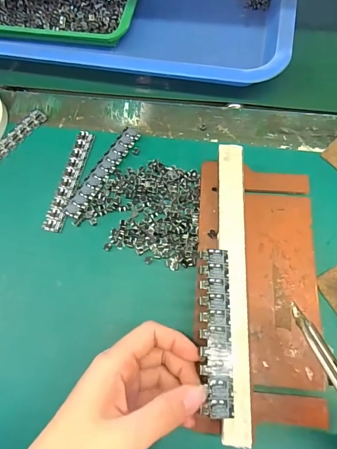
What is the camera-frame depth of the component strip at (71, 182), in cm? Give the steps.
Edge pixels: (87, 131), (50, 231)
Real span across the line of sight ≈ 10.6 cm
Span in the image = √((87 - 50)² + (231 - 131)²) = 107 px
Focal length ≈ 350 px
Depth = focal length × real span / span in the image = 350 × 10.6 / 107 = 34.7 cm
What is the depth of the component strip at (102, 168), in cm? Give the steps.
Edge pixels: (134, 130), (68, 217)
Real span across the line of sight ≈ 10.8 cm
Span in the image = √((134 - 68)² + (217 - 130)²) = 109 px
Depth = focal length × real span / span in the image = 350 × 10.8 / 109 = 34.7 cm
